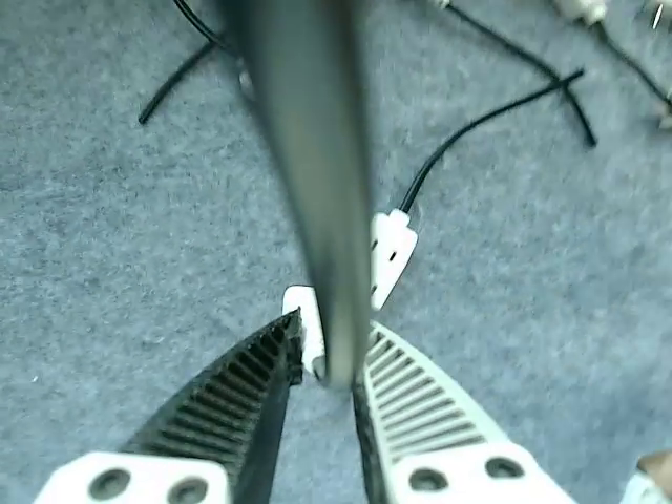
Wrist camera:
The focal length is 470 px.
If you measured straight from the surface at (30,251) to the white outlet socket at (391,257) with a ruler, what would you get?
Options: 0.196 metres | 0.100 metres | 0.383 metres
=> 0.196 metres
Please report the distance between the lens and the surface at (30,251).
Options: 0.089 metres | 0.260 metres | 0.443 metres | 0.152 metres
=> 0.260 metres
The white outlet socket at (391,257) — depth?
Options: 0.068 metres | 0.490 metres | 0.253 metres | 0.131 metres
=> 0.253 metres
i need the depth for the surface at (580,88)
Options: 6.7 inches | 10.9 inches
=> 10.9 inches
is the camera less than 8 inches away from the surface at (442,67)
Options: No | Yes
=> No
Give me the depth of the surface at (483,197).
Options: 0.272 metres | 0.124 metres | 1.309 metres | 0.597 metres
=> 0.272 metres
